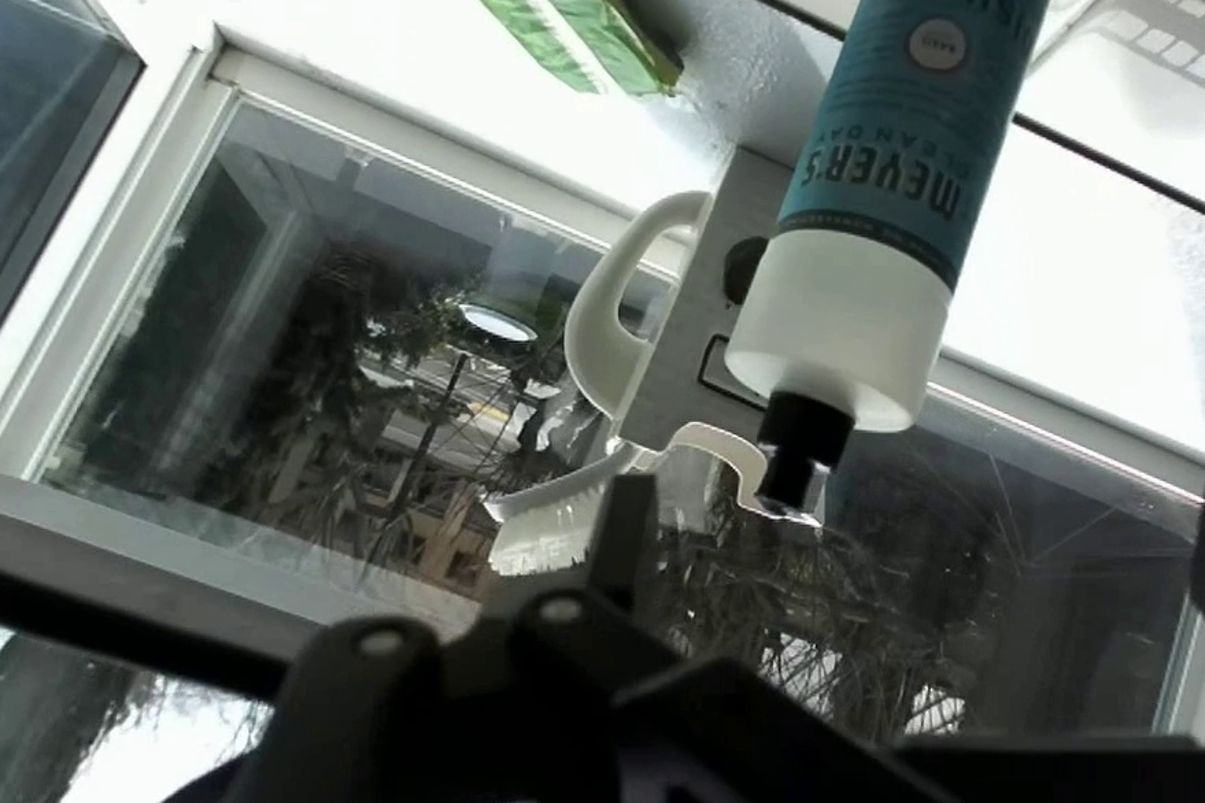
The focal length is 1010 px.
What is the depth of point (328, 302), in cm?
74.4
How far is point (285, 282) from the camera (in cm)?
72.9
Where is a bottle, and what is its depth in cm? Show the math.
Position in the image: (890, 136)
Opposite edges: (796, 171), (973, 230)
Apparent size = sqrt((973 - 796)^2 + (230 - 171)^2) = 187 px
True size ≈ 6.0 cm
Distance = focal length * true size / apparent size = 1010 * 6.0 / 187 = 32.4 cm
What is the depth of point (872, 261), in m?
0.307
